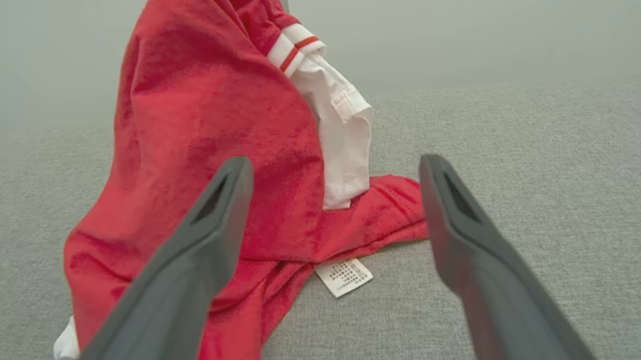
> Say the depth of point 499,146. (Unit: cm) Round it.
Approx. 34 centimeters
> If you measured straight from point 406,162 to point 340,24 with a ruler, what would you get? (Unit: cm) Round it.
Approx. 46 centimeters
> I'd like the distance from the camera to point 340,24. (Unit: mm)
Approx. 719 millimeters
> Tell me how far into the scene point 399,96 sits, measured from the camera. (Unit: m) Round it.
Approx. 0.46 meters
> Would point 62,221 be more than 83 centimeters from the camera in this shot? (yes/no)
No
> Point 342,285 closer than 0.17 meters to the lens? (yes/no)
No
